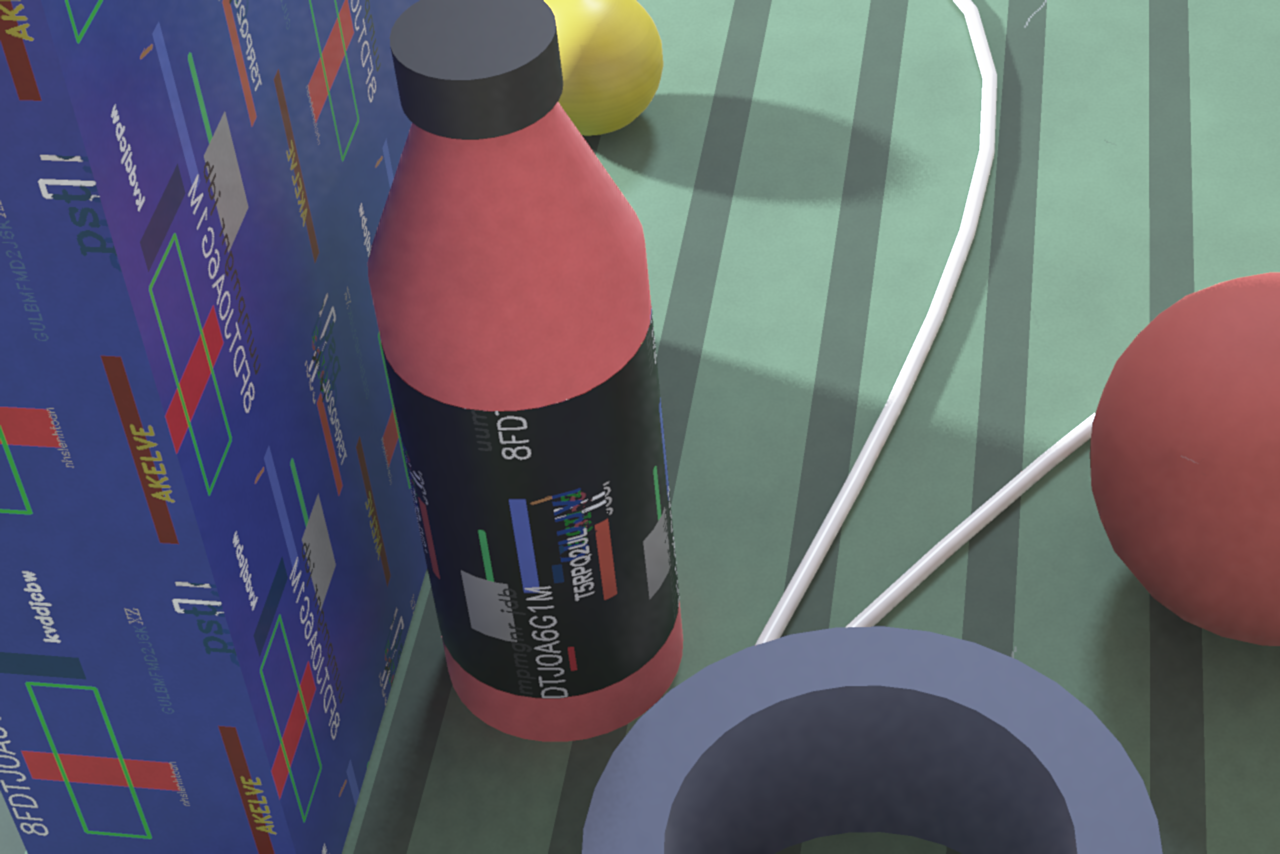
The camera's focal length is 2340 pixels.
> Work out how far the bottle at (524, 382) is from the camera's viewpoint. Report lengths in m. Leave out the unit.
0.442
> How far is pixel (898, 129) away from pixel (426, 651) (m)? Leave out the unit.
0.224
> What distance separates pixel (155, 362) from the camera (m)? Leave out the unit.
0.377
